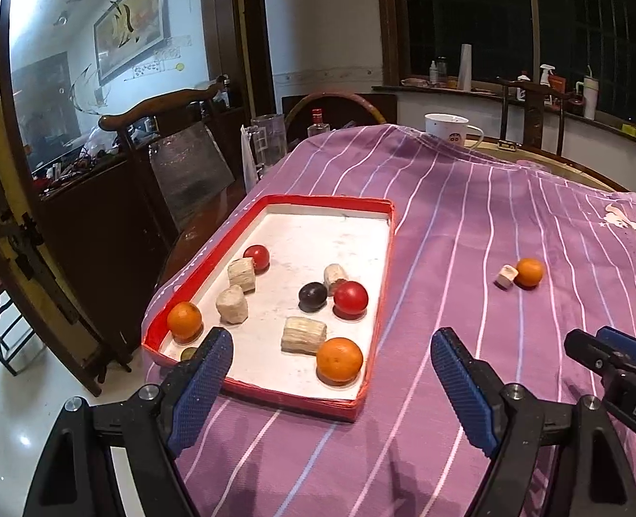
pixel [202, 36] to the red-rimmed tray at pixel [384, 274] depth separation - 0.99 meters
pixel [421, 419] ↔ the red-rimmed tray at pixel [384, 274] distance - 0.15 meters
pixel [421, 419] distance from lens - 0.19 meters
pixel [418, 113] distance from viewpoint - 1.54 meters
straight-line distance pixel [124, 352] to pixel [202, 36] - 1.77 meters
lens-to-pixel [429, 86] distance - 1.41 meters
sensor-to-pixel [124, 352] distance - 1.13 meters
